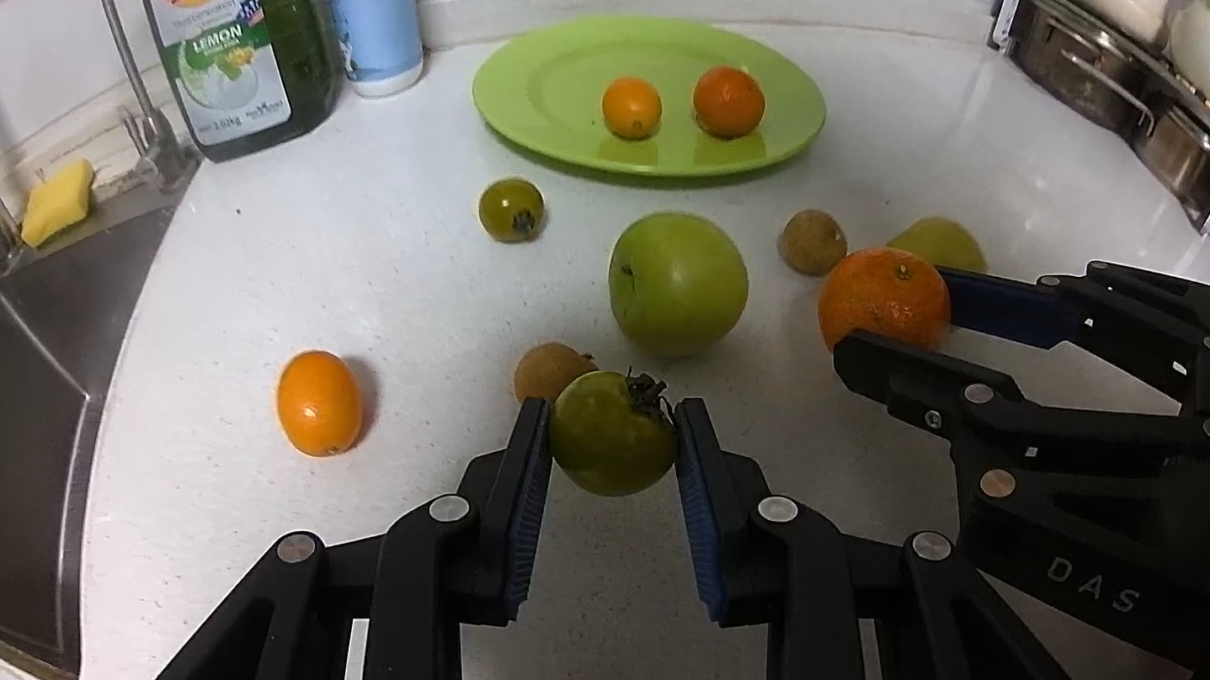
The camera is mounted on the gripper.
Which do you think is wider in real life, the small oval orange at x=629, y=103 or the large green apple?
The large green apple.
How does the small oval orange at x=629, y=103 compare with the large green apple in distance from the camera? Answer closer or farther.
Farther.
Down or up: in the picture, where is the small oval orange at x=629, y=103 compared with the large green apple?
Up.
